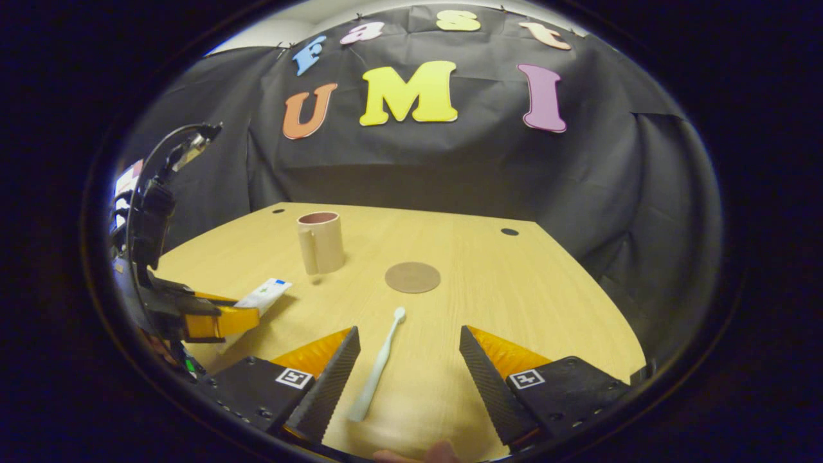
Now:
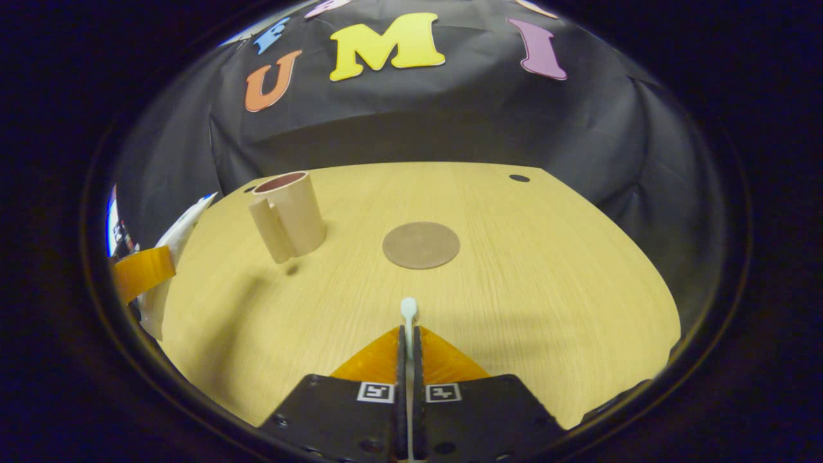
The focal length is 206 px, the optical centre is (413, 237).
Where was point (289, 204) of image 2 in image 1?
[324, 236]
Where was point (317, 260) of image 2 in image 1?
[336, 278]
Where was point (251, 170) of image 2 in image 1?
[279, 192]
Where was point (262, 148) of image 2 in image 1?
[293, 176]
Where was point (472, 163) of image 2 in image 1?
[473, 215]
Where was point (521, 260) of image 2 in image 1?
[483, 294]
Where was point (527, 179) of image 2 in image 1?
[516, 232]
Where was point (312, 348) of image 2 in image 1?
[324, 332]
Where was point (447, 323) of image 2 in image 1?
[417, 327]
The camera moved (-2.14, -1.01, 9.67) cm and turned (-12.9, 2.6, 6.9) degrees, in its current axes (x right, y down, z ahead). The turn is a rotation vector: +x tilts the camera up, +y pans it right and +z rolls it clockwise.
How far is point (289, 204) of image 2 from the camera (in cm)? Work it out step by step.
Match in image 1: (324, 236)
Lens distortion: too large to triangulate
Depth by eye ~ 19.6 cm
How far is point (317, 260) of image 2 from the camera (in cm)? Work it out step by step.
Match in image 1: (336, 278)
Lens distortion: too large to triangulate
Depth by eye ~ 22.7 cm
